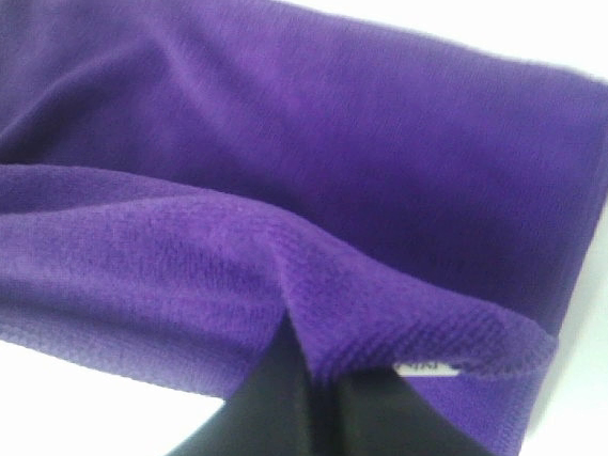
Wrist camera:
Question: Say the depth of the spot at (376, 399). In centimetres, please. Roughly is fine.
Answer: 8 cm from the camera.

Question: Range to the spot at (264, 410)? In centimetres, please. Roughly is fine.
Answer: About 8 cm from the camera.

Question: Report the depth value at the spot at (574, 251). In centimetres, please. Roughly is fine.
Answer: The camera is 18 cm from the spot at (574, 251).

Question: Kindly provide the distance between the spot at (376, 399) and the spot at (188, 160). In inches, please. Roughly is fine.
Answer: ~6 in

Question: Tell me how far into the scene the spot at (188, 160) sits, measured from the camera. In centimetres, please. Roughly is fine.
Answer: That's 22 cm.

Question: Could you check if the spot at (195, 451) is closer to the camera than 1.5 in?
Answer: No.

